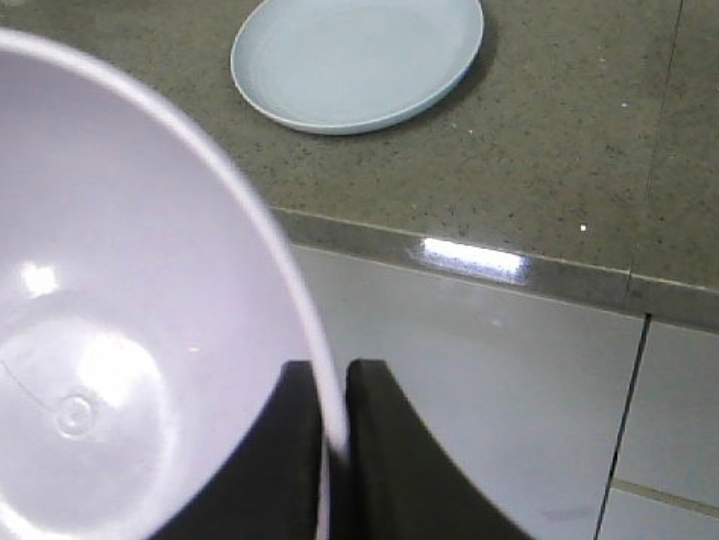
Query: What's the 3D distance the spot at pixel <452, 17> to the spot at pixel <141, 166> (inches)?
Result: about 22.4 in
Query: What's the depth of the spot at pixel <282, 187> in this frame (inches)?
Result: about 23.5 in
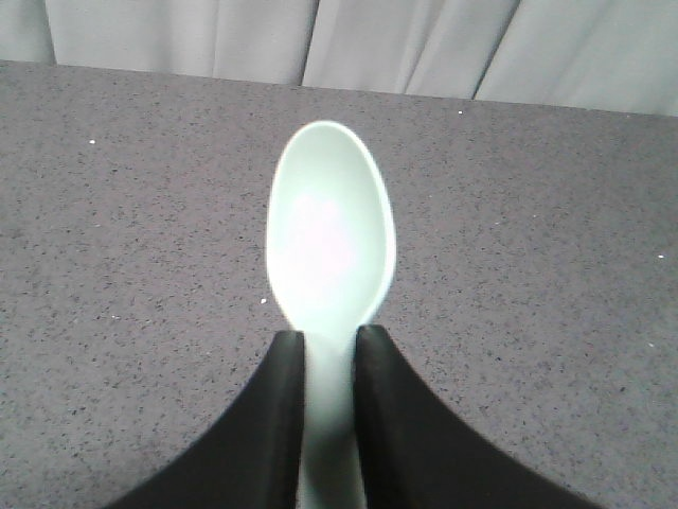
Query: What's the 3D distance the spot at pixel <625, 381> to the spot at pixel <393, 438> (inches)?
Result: about 18.0 in
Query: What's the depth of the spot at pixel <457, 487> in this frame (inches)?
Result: about 2.4 in
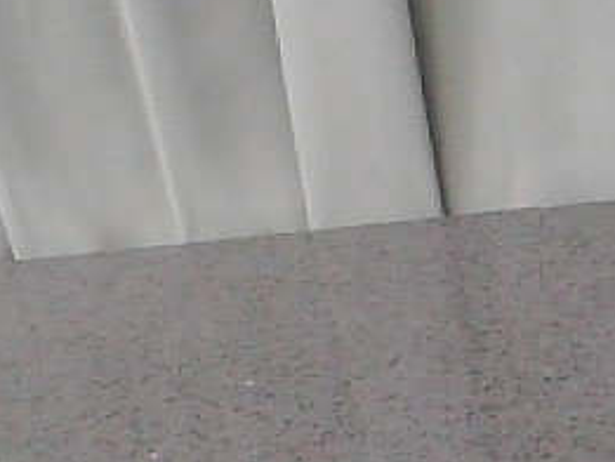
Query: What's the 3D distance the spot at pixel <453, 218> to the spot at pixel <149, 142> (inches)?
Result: about 8.7 in
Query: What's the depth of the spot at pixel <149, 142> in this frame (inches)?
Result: about 32.5 in
